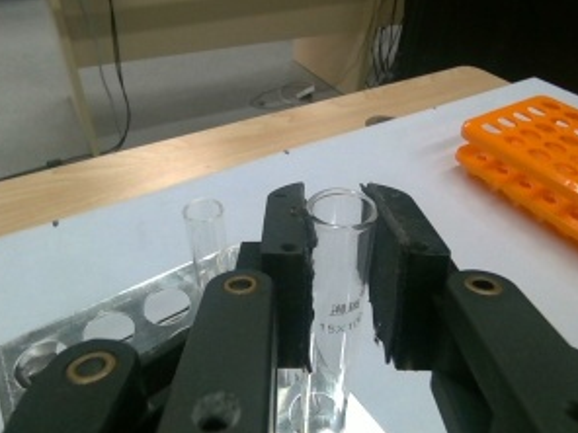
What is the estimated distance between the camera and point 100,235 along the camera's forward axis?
11.80 inches

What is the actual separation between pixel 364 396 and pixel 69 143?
168.7cm

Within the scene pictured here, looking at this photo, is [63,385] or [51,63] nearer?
[63,385]

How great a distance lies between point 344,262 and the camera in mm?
91

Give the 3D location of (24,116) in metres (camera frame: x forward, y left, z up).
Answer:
(1.750, 1.096, 0.417)

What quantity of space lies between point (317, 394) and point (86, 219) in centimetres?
26.5

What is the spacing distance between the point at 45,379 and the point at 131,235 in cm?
25.9

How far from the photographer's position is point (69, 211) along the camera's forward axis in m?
0.34

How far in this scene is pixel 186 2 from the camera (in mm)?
1379

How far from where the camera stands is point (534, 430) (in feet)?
0.15

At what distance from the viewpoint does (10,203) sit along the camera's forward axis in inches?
13.73

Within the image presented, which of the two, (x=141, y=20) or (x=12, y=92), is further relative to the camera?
(x=12, y=92)

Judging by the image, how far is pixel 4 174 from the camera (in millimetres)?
1449

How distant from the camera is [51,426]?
49 mm

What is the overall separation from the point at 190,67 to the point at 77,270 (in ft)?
6.75

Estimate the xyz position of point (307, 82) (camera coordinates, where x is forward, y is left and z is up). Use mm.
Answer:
(2062, -90, 652)

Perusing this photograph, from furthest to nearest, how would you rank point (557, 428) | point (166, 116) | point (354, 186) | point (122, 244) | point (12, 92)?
point (12, 92), point (166, 116), point (354, 186), point (122, 244), point (557, 428)

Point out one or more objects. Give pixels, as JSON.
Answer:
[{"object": "glass test tube", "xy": [338, 274]}]
